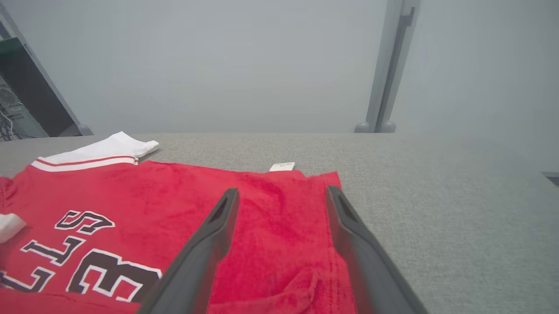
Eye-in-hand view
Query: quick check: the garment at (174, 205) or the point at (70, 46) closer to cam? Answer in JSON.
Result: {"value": "garment at (174, 205)"}
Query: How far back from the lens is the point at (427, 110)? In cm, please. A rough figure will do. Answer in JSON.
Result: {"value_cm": 57}
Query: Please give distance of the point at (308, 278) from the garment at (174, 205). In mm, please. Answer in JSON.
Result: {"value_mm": 146}
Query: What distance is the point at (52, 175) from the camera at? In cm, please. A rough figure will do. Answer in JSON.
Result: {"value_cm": 28}
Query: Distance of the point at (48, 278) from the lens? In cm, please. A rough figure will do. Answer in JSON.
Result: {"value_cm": 17}
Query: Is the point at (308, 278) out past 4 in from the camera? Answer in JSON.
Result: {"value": true}
